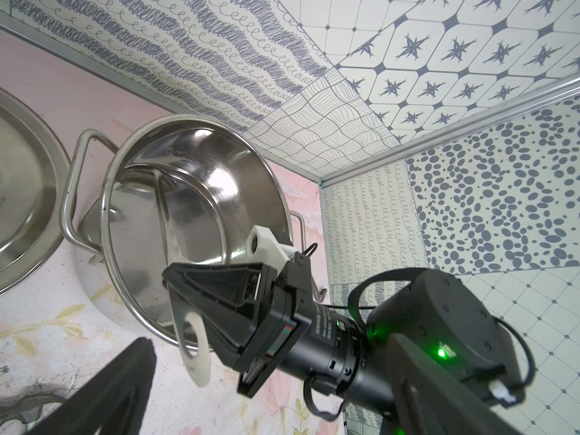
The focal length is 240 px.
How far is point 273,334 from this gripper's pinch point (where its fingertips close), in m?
0.070

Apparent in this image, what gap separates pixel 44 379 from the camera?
0.258 m

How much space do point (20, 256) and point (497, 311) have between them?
83.9 cm

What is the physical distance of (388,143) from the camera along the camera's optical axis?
2.387 feet

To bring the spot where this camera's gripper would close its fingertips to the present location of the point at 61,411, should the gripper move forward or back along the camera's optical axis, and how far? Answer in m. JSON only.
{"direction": "back", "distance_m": 0.038}

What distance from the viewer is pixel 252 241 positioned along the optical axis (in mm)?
280

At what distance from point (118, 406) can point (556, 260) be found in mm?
740

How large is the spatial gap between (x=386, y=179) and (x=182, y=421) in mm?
739

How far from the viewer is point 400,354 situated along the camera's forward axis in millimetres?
92

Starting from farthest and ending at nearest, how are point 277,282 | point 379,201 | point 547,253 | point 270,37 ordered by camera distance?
1. point 379,201
2. point 547,253
3. point 270,37
4. point 277,282

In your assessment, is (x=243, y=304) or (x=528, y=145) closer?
(x=243, y=304)

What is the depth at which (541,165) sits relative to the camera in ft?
1.867

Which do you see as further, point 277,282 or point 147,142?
point 147,142

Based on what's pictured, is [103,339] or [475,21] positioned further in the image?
[475,21]

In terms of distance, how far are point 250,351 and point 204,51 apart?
42.9 cm

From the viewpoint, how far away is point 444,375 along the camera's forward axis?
0.253 feet

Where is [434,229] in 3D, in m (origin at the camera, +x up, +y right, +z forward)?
(-0.028, 0.375, 0.677)

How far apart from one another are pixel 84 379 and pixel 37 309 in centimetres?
9.8

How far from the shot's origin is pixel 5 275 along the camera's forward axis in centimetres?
24.7

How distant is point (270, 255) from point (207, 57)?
351 millimetres

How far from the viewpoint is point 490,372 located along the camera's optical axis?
0.147 meters

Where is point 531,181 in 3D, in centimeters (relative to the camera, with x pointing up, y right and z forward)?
(7.3, 52.0, 57.5)

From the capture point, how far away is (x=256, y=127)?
0.589 meters

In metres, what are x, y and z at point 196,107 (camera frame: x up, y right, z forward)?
(0.223, -0.205, 0.509)

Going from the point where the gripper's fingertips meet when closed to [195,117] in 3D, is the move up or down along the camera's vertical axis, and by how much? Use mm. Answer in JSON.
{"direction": "up", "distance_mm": 165}

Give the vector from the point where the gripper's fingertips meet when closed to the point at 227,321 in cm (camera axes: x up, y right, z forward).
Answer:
(-1.8, -3.6, 7.1)

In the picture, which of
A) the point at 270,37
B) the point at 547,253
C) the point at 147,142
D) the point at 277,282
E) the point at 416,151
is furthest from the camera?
the point at 416,151
